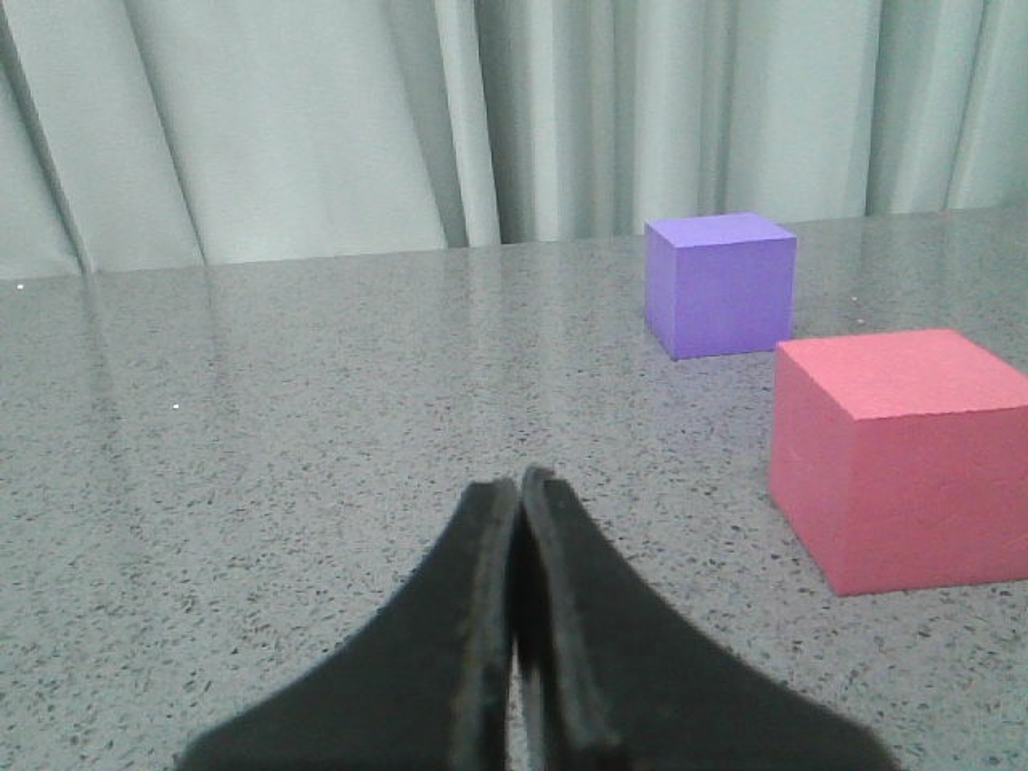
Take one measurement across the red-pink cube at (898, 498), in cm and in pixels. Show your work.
True size ≈ 8.2 cm
Edge pixels: (898, 333), (898, 588)
Size in the image = 588 - 333 = 255 px
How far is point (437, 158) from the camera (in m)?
0.65
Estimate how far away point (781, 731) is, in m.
0.06
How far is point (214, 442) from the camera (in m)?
0.35
